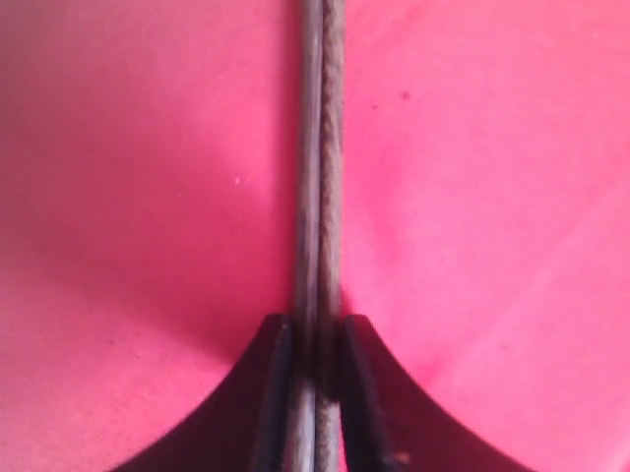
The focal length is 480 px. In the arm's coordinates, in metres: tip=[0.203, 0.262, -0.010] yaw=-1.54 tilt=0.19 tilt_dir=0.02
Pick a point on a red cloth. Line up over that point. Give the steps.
Red cloth: at (150, 112)
Spot straight below the gripper: (310, 341)
Gap right in the image ≈ -0.039 m
Gap up in the image ≈ 0.055 m
Image right, in the arm's axes = (cos(yaw), sin(yaw)) = (cos(-1.54), sin(-1.54)) = (0.031, -1.000)
Image up, in the arm's axes = (-sin(yaw), cos(yaw)) = (1.000, 0.031)
Move = gap right * image right + gap up * image up = -0.039 * (0.031, -1.000) + 0.055 * (1.000, 0.031) = (0.054, 0.041) m
Target = tip + move = (0.203, 0.262) + (0.054, 0.041) = (0.257, 0.303) m
Length of the move = sqrt(0.054^2 + 0.041^2) = 0.068 m
Lined up before the move (within 0.02 m)? 0.068 >= 0.02, so no
